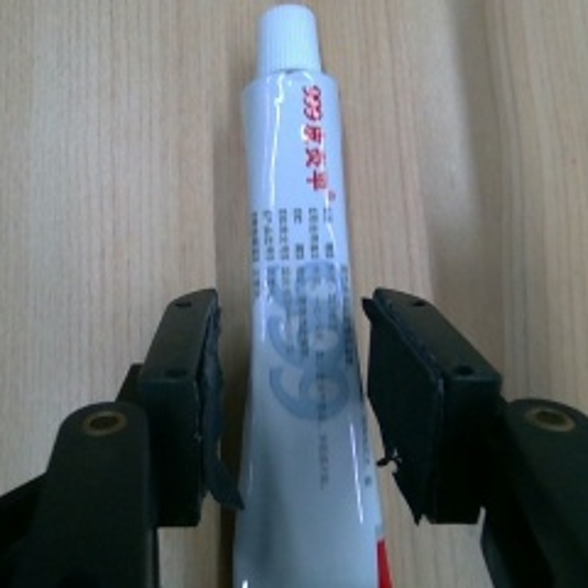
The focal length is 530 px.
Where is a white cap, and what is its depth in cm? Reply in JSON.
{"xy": [290, 52], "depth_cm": 11.1}
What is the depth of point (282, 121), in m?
0.11
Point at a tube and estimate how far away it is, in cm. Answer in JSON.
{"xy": [307, 535], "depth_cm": 10.4}
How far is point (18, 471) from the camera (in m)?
0.12
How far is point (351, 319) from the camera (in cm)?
10.7
